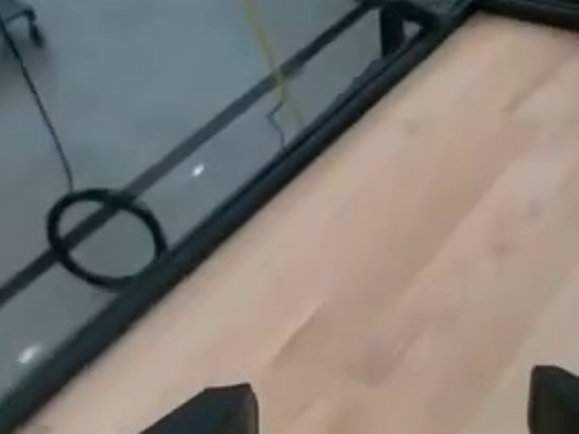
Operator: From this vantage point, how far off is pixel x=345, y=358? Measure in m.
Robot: The camera is 0.468 m from pixel x=345, y=358.
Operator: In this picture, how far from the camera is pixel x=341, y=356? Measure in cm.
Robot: It's about 46.9 cm away.
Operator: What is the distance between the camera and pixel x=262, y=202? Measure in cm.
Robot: 60.1 cm from the camera.
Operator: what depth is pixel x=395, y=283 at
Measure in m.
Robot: Roughly 0.511 m from the viewpoint.
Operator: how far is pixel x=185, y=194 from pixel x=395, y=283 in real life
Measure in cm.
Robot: Just about 155.4 cm.
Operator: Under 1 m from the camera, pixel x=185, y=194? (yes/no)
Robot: no
